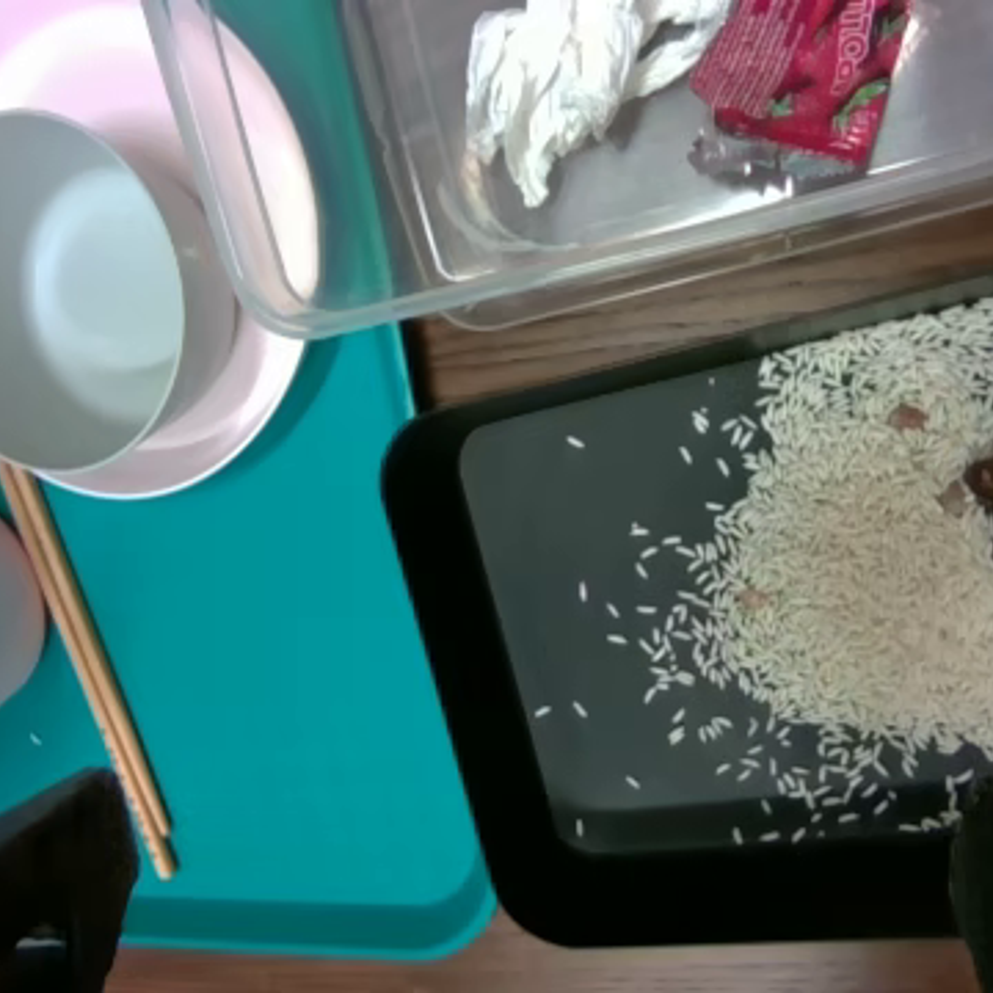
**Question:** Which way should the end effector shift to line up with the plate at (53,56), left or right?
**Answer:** left

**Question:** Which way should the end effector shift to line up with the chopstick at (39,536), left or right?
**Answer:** left

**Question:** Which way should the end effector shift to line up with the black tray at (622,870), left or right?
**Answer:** right

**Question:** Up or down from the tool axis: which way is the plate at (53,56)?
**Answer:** up

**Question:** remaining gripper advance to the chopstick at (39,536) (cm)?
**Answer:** 26.4 cm

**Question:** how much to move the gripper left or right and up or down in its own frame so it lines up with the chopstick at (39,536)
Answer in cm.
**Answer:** left by 21.4 cm and down by 10.3 cm

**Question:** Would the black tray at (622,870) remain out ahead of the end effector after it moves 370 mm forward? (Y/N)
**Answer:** N

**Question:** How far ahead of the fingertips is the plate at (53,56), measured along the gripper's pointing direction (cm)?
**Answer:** 28.9 cm

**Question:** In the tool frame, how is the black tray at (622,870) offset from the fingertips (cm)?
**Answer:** right by 3.0 cm, down by 19.2 cm and forward by 17.0 cm

